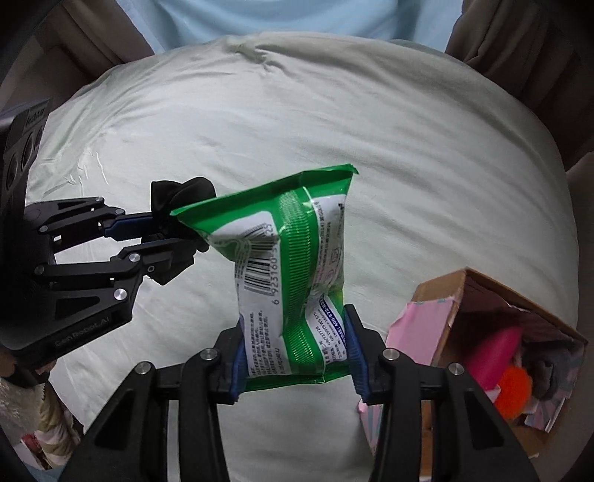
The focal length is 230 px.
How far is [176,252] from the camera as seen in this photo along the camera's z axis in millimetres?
124

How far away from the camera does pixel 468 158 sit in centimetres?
22.9

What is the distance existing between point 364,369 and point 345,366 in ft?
0.098

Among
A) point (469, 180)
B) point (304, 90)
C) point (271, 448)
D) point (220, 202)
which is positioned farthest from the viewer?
point (304, 90)

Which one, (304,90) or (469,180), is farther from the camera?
(304,90)

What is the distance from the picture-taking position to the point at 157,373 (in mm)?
66

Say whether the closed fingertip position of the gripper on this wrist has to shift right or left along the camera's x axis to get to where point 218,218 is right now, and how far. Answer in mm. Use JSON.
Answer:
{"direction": "left", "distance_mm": 31}

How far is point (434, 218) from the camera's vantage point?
220 millimetres

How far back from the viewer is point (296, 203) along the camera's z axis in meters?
0.081

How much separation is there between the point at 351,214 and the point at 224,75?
1.188 feet

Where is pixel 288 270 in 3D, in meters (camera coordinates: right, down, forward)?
(-0.003, 0.006, 0.081)

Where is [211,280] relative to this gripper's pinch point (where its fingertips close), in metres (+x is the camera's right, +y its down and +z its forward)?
(-0.092, -0.008, 0.100)

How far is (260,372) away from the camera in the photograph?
0.087m

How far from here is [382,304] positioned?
0.679 feet

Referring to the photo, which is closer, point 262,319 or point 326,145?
point 262,319

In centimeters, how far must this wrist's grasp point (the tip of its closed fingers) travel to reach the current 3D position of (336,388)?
12.0

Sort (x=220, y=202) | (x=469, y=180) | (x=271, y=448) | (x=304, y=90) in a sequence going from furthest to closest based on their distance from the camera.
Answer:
1. (x=304, y=90)
2. (x=469, y=180)
3. (x=271, y=448)
4. (x=220, y=202)

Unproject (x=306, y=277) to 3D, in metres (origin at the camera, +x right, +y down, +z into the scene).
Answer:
(0.004, 0.009, 0.085)

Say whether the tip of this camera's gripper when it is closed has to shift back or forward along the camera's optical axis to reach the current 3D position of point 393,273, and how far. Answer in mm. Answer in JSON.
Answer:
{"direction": "forward", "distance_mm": 83}

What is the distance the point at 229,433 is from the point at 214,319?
13.6 cm

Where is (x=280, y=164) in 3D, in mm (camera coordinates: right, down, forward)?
(-20, -104, 252)

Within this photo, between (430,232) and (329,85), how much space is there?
26.5cm

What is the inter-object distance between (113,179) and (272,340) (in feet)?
1.304

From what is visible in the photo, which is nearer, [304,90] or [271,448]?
[271,448]

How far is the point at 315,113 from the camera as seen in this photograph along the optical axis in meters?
0.266

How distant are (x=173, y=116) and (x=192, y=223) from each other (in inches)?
14.01

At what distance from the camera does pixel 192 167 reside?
26.5cm
